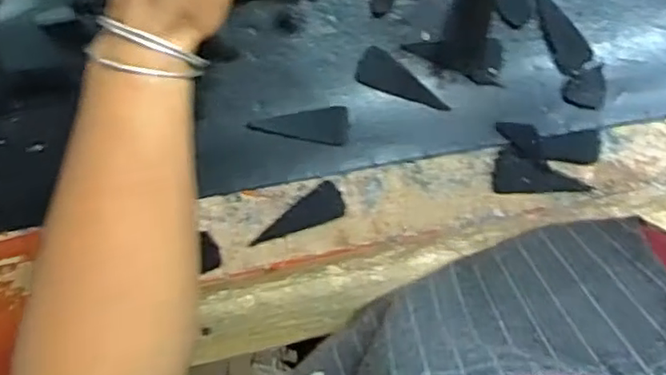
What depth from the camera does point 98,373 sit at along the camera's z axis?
321mm

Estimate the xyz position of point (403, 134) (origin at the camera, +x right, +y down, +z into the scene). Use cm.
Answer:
(4.9, -3.8, 43.9)

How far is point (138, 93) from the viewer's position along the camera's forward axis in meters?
0.341

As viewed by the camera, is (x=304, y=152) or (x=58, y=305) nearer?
(x=58, y=305)

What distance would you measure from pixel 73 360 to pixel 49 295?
35mm

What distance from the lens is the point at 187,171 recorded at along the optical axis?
0.365 m

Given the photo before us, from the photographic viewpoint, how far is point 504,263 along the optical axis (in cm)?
29.4

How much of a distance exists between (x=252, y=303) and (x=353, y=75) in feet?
0.556

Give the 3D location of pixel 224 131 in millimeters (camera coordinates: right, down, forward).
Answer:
(-77, -41, 447)

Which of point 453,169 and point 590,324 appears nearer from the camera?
point 590,324

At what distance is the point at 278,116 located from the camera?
45.1 cm

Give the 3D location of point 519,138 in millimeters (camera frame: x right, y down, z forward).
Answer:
(129, -35, 438)

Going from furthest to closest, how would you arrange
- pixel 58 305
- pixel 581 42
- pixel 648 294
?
pixel 581 42
pixel 58 305
pixel 648 294

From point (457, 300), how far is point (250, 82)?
0.232 meters

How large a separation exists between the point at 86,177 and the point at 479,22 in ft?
0.845

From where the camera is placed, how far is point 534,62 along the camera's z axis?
0.444 m

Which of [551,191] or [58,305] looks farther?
[551,191]

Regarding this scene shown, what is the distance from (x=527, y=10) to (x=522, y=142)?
95 millimetres

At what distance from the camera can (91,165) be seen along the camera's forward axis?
0.339m

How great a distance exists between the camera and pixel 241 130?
17.67 inches

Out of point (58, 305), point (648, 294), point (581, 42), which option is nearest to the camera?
point (648, 294)

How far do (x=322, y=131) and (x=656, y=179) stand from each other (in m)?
0.238

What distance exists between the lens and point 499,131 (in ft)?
1.440
